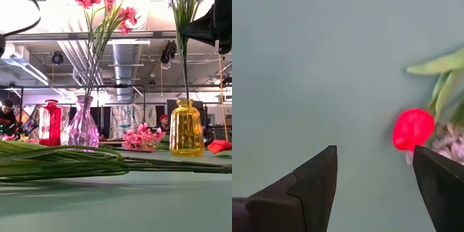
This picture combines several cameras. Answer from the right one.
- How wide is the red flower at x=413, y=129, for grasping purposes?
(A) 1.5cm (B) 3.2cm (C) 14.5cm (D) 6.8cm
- (B)
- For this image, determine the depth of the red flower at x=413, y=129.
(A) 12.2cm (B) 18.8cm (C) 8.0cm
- (B)
